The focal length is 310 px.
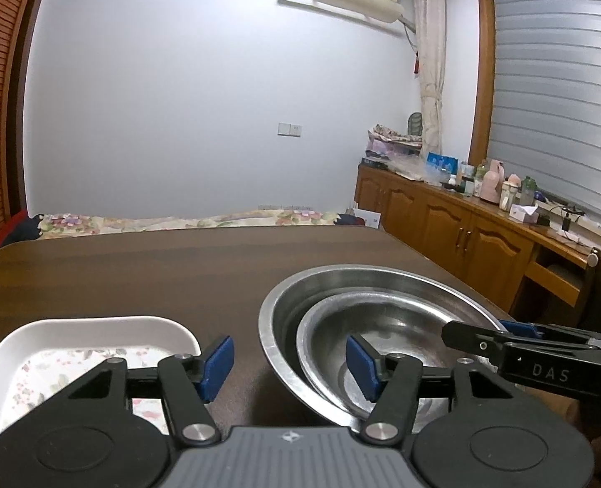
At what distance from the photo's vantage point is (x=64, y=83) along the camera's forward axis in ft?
4.65

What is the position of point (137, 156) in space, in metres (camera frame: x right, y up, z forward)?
(-1.064, 0.599, 1.808)

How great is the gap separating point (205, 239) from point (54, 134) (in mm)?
2013

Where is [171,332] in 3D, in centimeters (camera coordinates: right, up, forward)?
(-8.8, -5.9, 19.3)

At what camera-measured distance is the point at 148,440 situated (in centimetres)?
5.0

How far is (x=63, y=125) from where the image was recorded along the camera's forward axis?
59.95 inches

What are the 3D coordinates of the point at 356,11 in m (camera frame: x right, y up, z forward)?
(0.426, 1.796, 1.860)

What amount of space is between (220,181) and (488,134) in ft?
6.04

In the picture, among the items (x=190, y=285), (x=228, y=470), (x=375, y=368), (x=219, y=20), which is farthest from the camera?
(x=219, y=20)

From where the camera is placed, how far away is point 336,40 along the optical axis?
6.423ft

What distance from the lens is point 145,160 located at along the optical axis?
1.84 m

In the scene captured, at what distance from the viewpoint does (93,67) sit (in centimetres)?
146.6

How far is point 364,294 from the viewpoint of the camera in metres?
0.23

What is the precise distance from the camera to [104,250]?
0.36m

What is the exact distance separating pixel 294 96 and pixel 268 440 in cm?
224.9

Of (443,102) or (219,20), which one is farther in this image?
(443,102)

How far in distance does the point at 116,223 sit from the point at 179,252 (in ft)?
3.50

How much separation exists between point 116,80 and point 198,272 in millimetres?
1977

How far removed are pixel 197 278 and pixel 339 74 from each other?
221.1cm

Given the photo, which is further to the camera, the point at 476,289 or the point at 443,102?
the point at 443,102

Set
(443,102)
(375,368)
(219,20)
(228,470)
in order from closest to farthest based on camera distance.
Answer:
(228,470) < (375,368) < (219,20) < (443,102)

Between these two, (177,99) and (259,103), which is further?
(259,103)

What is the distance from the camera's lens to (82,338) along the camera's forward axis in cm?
17.5
